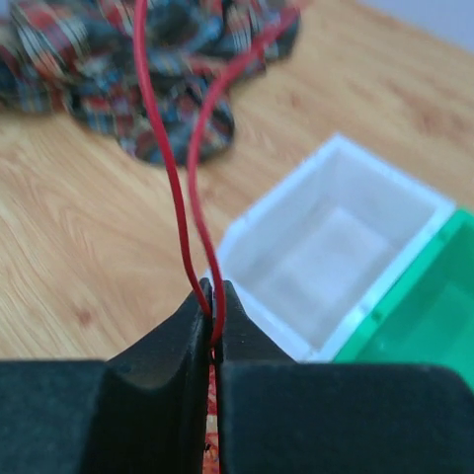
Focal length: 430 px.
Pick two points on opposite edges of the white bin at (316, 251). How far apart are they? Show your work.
True size ≈ 11.8 cm
Edges: (268, 193), (386, 291)
Apparent size = √((386 - 268)² + (291 - 193)²) = 153 px
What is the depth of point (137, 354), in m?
0.082
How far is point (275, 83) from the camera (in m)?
0.544
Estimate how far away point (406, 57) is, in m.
0.566
